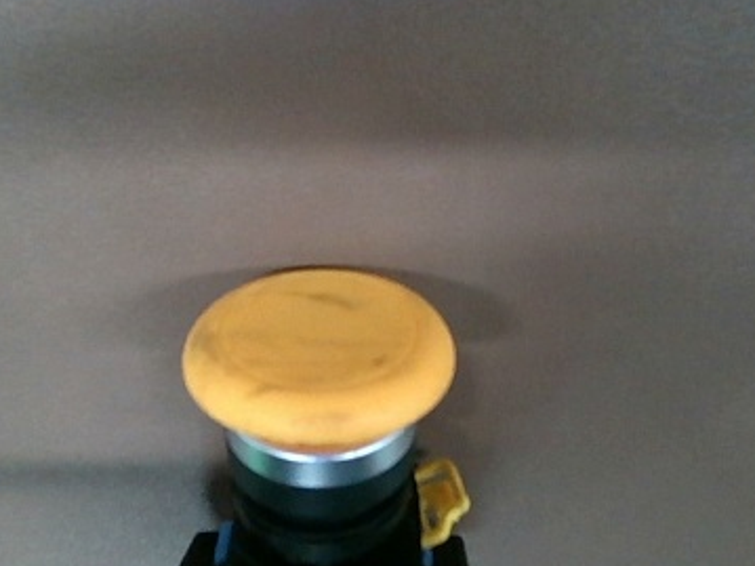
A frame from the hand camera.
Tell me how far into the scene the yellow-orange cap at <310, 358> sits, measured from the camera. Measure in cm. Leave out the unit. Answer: 11.2
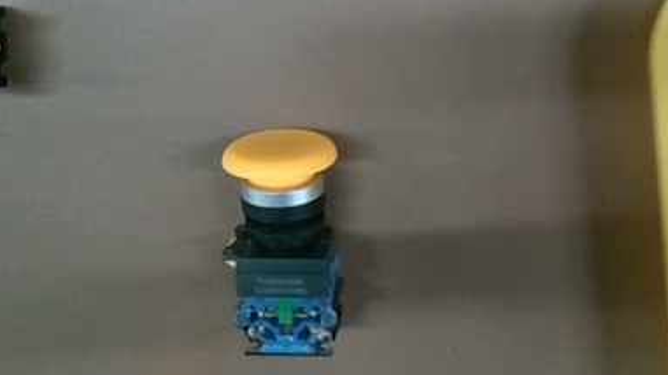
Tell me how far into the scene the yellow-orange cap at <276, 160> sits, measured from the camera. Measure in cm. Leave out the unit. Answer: 22.3
